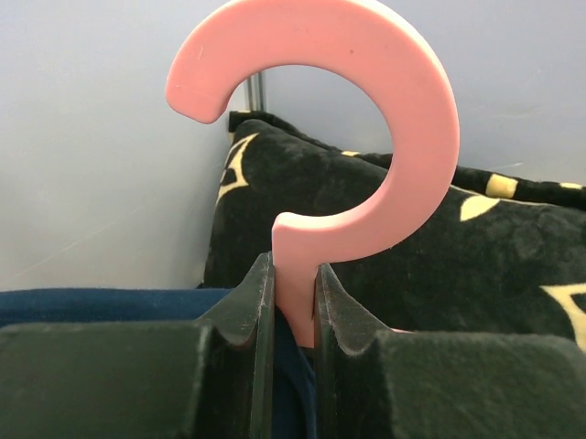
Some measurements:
Say the depth of the spot at (191, 251). Give it in cm. Just the number.
72.0

camera to the spot at (385, 144) distance pls
Give it in cm. Just the number.
60.5

Looking at this photo, what's the depth of the spot at (208, 149)? Give it in cm. Just the number.
66.3

I need to know if the spot at (177, 70) is closer than 5 cm to the camera. Answer yes or no.
No.

Report the point-to-point distance between the spot at (526, 26) and the spot at (191, 251). Give it in cm. Just the number.
64.2

What's the camera's distance to the spot at (114, 16)? Give it in cm. Just the number.
45.2

what is distance of the spot at (526, 26) to the camera
Give it in cm. Just the number.
42.7

